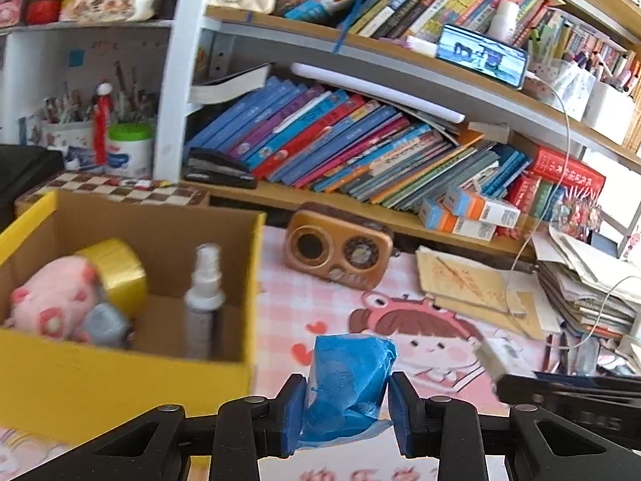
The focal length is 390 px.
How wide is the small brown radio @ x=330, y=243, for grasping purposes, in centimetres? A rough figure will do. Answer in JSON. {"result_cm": 9}
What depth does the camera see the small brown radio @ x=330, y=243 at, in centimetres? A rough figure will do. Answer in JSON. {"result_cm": 50}
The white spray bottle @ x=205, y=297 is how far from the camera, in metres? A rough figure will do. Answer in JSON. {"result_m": 0.31}
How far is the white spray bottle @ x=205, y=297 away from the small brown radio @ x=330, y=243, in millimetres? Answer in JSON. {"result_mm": 224}
